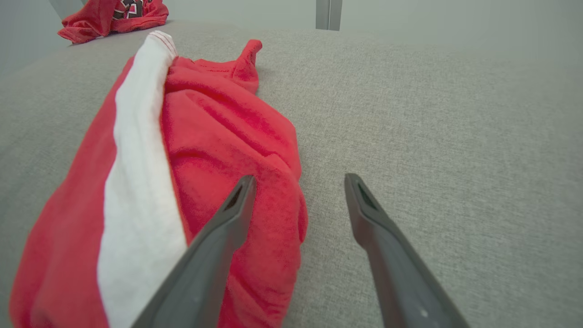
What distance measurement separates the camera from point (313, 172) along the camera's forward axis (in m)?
0.163

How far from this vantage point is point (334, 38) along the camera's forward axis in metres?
0.322

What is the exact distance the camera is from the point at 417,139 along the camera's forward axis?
0.583 ft

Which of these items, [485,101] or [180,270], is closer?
[180,270]

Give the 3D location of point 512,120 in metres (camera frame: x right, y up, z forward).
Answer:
(0.193, 0.037, 0.188)

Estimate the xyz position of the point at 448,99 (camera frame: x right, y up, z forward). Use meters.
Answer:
(0.150, 0.061, 0.210)

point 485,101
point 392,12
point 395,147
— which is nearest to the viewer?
point 395,147

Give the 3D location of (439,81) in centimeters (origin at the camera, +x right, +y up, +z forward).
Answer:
(15.5, 8.5, 23.0)

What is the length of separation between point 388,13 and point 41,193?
733 mm

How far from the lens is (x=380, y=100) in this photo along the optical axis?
0.210m

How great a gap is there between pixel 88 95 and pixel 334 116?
0.283m

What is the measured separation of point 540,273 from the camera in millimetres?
115

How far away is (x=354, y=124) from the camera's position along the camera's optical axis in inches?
7.53

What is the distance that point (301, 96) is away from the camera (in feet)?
0.726

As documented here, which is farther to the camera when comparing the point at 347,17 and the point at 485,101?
the point at 347,17

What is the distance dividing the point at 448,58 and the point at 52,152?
1.441ft

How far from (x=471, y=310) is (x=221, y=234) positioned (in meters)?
0.130

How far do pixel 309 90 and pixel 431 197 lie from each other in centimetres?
14.6

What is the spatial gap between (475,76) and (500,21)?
0.447 meters

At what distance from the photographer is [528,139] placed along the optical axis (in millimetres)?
174

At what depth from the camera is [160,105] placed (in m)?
0.133

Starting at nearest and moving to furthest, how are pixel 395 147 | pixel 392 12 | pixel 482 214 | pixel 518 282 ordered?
pixel 518 282 < pixel 482 214 < pixel 395 147 < pixel 392 12

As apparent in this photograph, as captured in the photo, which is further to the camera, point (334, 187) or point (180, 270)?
point (334, 187)
